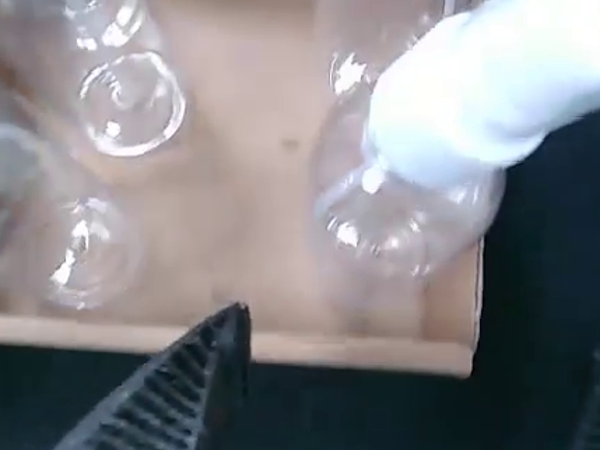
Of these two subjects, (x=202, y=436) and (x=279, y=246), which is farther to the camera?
(x=279, y=246)

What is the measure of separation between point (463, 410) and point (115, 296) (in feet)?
0.393

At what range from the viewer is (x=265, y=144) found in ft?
0.751

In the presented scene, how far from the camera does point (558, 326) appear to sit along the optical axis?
0.210 m

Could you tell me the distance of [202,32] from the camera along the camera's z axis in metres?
0.239

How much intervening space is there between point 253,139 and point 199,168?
0.022 metres

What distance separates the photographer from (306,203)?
224 mm

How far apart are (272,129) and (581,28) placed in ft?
0.513

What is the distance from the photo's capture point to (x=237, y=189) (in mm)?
225

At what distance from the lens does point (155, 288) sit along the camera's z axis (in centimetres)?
21.8

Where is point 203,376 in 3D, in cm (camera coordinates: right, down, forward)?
(-1.6, 2.6, 10.8)

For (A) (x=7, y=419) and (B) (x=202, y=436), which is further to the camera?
(A) (x=7, y=419)

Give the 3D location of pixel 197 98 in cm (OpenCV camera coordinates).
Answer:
(-3.7, -4.6, 23.4)

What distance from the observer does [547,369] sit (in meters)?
0.207

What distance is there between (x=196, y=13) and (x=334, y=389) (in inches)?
5.75

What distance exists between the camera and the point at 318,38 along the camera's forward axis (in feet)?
0.782

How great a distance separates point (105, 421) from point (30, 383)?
129 mm

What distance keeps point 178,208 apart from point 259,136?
0.039 meters

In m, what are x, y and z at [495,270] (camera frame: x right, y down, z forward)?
(0.067, 0.016, 0.216)

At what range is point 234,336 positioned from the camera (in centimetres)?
11.7
